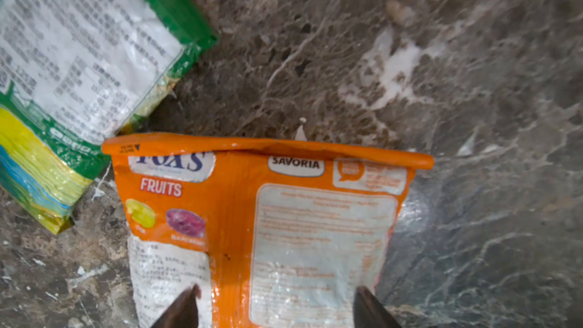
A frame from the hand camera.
Give the distance from the end effector fingertips to the orange packet near 259,214. (Unit: m) Reply in plain English.

The gap is 0.033 m.

How far is the green packet near 59,50 in front of your fingers, counting only the gripper's forward direction in m? Reply in plain English.

The green packet near 59,50: 0.042 m.

Need the left-right offset of the green packet near 59,50 wrt the fingertips. (Unit: m) Reply in plain English.

I'd say 0.084 m to the left.

